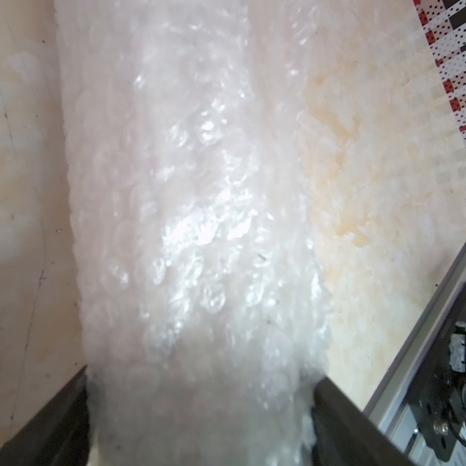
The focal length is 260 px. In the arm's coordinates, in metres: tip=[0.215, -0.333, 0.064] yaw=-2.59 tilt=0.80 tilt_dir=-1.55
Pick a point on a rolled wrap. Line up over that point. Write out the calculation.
Rolled wrap: pixel (183, 201)
Spot straight below the gripper: (150, 347)
Offset right in the image ≈ -0.021 m (measured parallel to the ground, though from here the point appears right of the landing spot)
Offset up in the image ≈ 0.050 m
Image right, in the arm's axes = (cos(yaw), sin(yaw)) = (cos(-2.59), sin(-2.59)) = (-0.852, -0.524)
Image up, in the arm's axes = (-sin(yaw), cos(yaw)) = (0.524, -0.852)
Move = offset right · image right + offset up · image up = -0.021 · (-0.852, -0.524) + 0.050 · (0.524, -0.852) = (0.044, -0.032) m
Target = tip + move = (0.215, -0.333) + (0.044, -0.032) = (0.259, -0.365) m
Distance to move = √(0.044² + (-0.032)²) = 0.054 m
Lined up already (within 0.02 m)? 0.054 ≥ 0.02, so no
